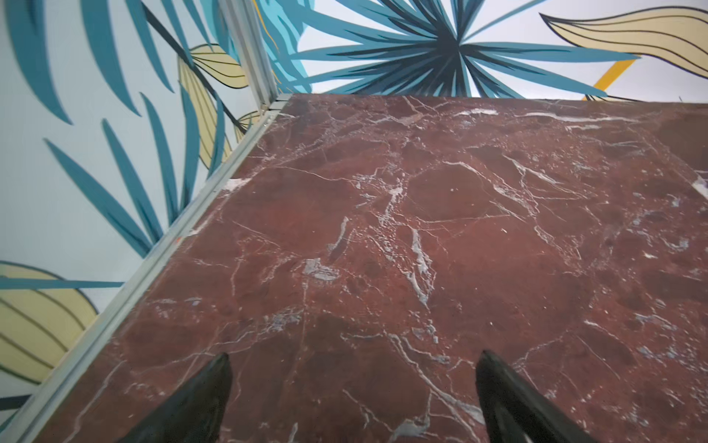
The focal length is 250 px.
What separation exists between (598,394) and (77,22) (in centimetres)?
46.2

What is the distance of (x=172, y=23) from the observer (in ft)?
0.957

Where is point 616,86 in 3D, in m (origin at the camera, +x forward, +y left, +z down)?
(0.341, -0.363, -0.173)

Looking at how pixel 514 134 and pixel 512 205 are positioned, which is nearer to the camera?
pixel 512 205

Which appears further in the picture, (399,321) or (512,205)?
(512,205)

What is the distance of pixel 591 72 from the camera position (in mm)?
336

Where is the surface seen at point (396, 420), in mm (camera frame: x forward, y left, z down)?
(143, -25, 108)

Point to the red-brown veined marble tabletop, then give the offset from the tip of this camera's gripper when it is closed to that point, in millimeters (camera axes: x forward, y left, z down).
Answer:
(422,230), offset (128, -62, -42)

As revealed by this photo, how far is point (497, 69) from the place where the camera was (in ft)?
1.175

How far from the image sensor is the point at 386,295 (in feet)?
0.620

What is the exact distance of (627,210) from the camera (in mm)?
218

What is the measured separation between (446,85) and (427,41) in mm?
67

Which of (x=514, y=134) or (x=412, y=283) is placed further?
(x=514, y=134)

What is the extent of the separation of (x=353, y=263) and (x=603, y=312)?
0.178 m

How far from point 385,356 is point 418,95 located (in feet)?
1.116

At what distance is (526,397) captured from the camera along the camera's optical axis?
0.230 ft

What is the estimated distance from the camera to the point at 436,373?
0.511ft

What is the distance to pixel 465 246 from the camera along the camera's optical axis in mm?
209
